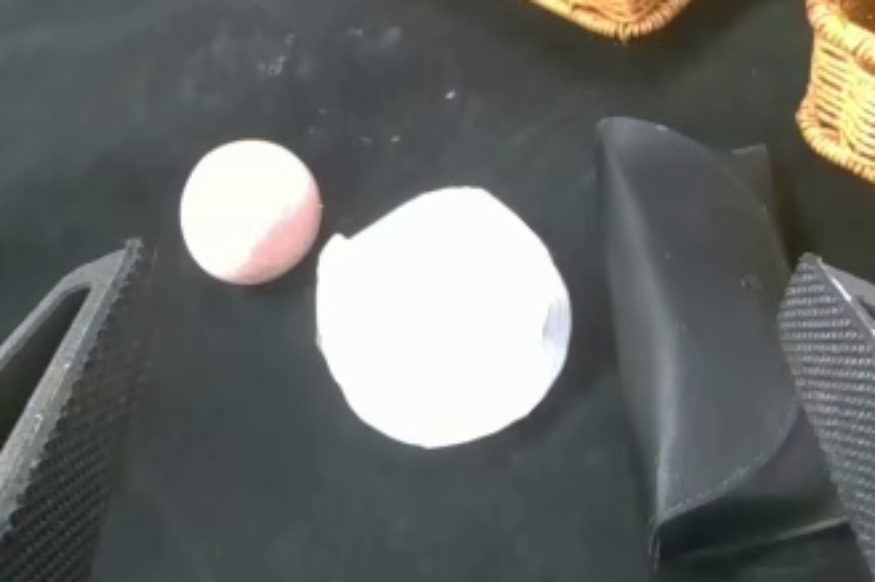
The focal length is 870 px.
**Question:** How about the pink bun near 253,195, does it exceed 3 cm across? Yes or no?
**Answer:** yes

